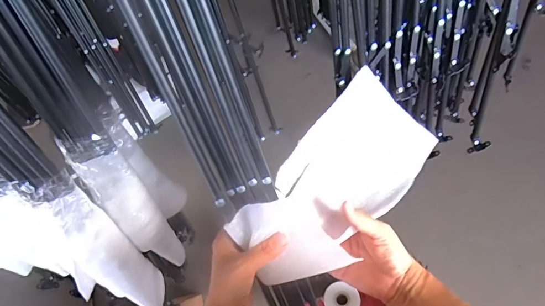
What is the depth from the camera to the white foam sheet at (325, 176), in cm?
43.6
